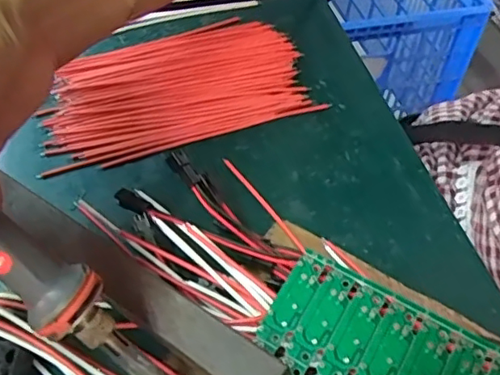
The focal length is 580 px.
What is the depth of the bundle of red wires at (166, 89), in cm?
36.9
